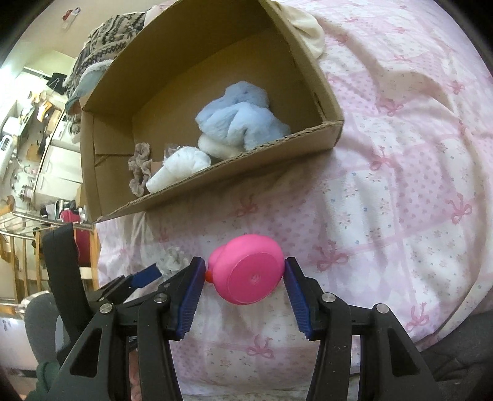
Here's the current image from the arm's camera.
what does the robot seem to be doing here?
probably putting items into a box
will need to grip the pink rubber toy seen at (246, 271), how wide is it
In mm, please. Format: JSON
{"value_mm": 45}
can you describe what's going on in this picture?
a black and blue gripper is holding a bright pink object over a bed with a pale pink patterned cover. an open cardboard box with a few soft, crumpled items in it sits on the bed, and a cluttered part of the room shows at the upper left.
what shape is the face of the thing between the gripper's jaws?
round, like a disc
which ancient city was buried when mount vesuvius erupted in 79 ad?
pompeii, along with herculaneum
